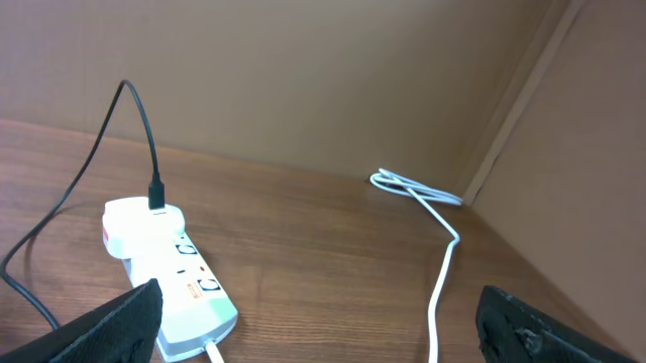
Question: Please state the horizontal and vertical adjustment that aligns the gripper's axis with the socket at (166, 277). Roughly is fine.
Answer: left 140 mm and down 131 mm

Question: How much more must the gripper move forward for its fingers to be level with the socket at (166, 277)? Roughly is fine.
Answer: 158 mm

